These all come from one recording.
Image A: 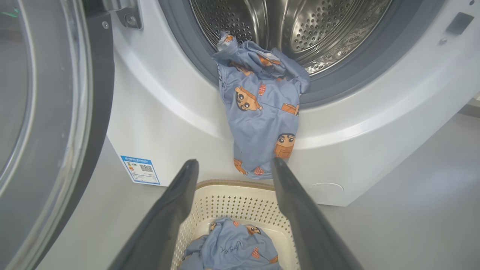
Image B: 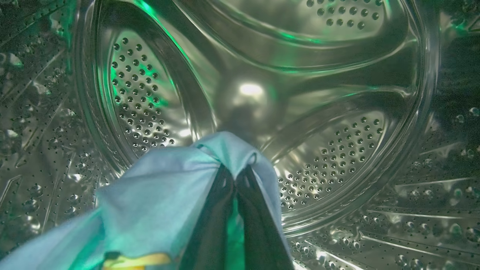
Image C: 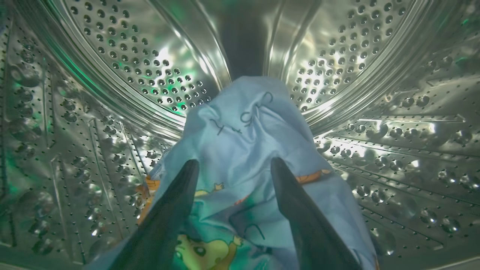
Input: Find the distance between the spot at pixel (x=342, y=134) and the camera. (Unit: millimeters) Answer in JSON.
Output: {"result_mm": 276}
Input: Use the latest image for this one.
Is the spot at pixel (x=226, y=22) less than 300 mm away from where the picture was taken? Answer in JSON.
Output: {"result": true}
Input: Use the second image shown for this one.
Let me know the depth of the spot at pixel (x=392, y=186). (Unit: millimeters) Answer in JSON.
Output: {"result_mm": 255}
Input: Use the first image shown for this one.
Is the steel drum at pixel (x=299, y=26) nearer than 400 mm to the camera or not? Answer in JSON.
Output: {"result": false}
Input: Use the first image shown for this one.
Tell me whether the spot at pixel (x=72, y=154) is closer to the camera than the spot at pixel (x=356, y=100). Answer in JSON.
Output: {"result": true}
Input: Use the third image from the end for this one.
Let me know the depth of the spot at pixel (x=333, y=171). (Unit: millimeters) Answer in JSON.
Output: {"result_mm": 382}
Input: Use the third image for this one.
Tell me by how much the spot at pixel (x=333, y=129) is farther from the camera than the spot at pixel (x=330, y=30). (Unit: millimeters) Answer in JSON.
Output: {"result_mm": 60}
